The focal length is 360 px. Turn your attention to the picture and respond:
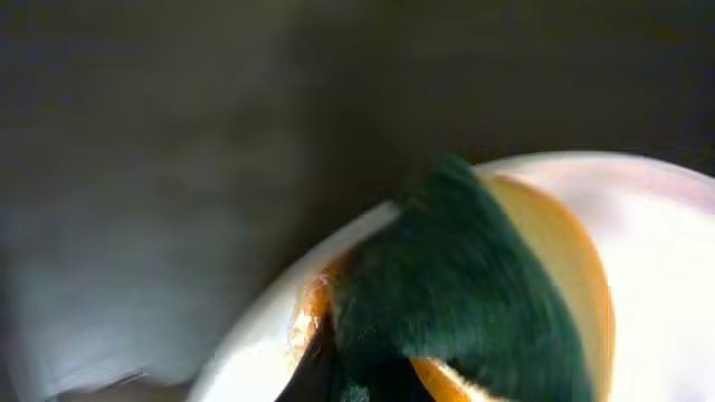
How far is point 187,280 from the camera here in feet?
0.303

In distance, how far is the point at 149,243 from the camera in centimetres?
8.8

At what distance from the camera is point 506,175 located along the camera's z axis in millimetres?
102

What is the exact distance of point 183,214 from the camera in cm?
8.8

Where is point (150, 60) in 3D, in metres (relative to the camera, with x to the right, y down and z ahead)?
(-0.046, -0.031, 0.079)

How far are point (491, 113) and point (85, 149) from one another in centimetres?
9.8

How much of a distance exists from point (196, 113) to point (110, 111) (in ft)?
0.059

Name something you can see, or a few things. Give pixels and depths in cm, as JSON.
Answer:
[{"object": "sponge", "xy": [458, 280], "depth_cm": 10.1}, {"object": "plate", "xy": [670, 280], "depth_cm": 11.9}]

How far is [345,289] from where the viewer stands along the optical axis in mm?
91

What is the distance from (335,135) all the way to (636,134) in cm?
8.8

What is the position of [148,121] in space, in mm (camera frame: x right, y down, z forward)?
(-48, -18, 82)

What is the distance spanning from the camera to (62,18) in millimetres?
74

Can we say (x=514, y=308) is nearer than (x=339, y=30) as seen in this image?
No

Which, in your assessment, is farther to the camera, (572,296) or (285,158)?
(572,296)

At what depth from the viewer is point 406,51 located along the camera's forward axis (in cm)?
8.8

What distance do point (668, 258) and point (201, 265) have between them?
0.468 ft

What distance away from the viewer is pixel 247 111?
0.085 m
